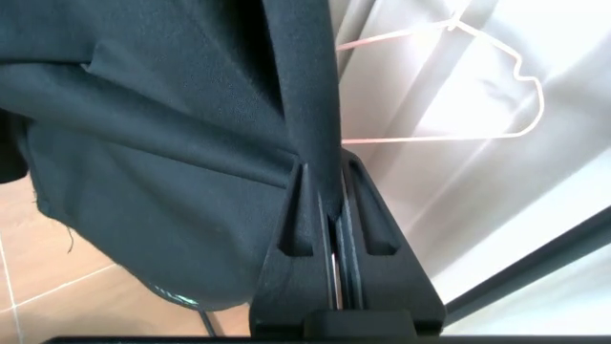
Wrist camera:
Query: Judge whether the point at [426, 97] lies more than 30 cm away from the camera. Yes or no?
Result: Yes
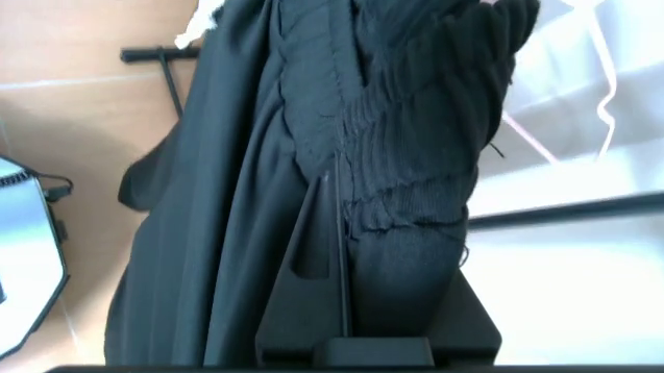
Query: Judge whether the point at [99, 74] lies more than 200 cm away from the camera. Yes or no?
Result: No
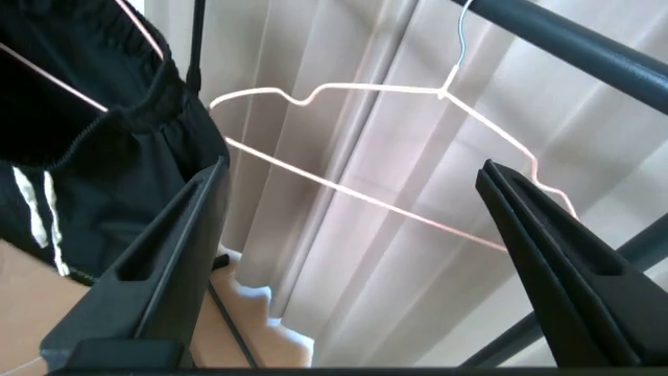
Query: Judge whether the point at [449, 254] lies more than 200 cm away from the camera. Yes or no?
Result: No
